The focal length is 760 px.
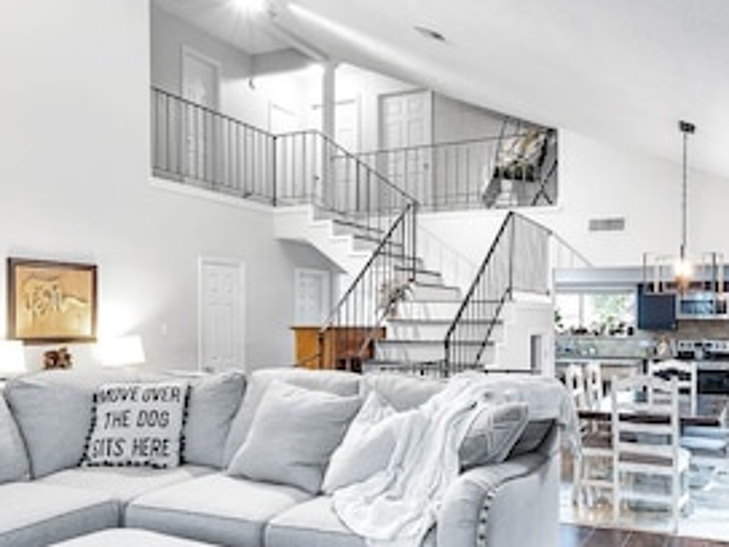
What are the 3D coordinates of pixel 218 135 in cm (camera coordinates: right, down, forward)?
(-172, -161, 926)

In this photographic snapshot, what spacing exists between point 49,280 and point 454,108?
608cm

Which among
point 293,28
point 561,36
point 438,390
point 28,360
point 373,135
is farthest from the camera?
point 373,135

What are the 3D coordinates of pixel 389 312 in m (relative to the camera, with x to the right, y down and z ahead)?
(0.27, 0.40, 7.48)

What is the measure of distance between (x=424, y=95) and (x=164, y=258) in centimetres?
480

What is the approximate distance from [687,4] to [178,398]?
9.69ft

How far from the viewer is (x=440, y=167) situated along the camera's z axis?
1022 centimetres

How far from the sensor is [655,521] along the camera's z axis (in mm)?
4634

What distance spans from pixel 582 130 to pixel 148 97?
4.31 m

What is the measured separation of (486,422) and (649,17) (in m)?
2.02

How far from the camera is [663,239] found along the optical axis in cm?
835

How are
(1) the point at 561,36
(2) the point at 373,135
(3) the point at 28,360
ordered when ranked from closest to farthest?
(1) the point at 561,36 < (3) the point at 28,360 < (2) the point at 373,135

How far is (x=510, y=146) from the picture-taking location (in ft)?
31.9

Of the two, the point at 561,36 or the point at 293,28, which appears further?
the point at 293,28

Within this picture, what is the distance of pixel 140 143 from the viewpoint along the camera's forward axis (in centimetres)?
684

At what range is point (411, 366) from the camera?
658cm

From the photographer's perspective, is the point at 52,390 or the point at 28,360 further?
the point at 28,360

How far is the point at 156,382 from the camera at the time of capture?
4004 millimetres

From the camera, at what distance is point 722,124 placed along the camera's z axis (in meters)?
5.40

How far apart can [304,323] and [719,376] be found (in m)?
5.43

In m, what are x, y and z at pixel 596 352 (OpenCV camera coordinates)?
(3.26, 1.13, 10.35)

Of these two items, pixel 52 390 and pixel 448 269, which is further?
pixel 448 269

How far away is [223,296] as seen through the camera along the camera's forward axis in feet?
25.5
